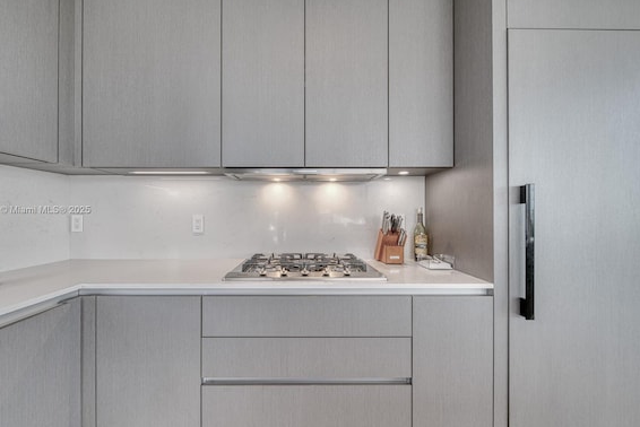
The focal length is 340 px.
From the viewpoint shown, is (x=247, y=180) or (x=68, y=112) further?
(x=247, y=180)

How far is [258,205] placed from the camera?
2.01 meters

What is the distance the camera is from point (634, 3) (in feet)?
4.61

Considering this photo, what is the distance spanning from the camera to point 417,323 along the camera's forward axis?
1.38m

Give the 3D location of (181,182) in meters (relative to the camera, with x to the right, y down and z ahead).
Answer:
(-0.82, -0.18, 2.00)

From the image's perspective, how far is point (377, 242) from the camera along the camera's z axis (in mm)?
2025

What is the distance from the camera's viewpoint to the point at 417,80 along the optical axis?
1.66 m

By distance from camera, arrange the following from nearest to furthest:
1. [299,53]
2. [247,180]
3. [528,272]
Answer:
[528,272]
[299,53]
[247,180]

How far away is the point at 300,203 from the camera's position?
6.66 ft

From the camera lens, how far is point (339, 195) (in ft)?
6.70

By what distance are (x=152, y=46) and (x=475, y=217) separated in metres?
1.67

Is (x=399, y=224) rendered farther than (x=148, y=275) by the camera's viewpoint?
Yes

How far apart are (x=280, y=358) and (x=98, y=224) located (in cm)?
139

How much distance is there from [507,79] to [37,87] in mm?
1905

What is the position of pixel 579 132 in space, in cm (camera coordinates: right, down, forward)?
(101, -32, 138)

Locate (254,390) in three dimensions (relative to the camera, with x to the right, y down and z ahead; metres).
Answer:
(-0.26, 0.70, 1.36)

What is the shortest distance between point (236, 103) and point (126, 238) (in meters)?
1.06

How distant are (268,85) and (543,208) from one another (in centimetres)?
129

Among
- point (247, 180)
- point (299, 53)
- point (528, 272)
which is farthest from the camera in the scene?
point (247, 180)

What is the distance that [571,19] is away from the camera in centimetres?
140

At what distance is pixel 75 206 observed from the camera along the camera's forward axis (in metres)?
1.96

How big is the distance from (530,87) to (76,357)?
2.08 m

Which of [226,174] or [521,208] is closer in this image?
[521,208]
